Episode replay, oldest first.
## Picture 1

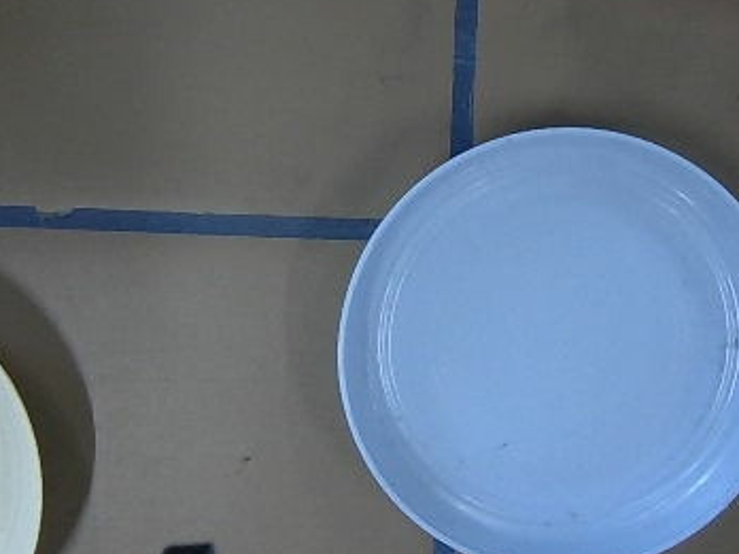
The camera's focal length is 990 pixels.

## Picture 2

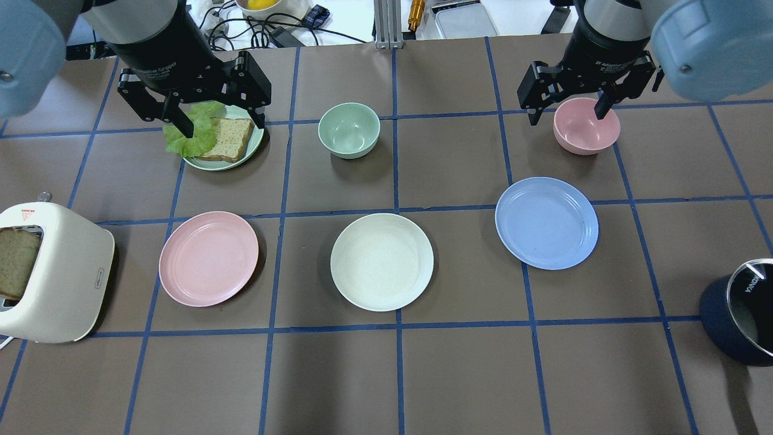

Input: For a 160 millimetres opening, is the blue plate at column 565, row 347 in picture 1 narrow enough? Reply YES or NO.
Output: NO.
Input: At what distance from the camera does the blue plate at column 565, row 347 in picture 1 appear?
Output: 456 millimetres.
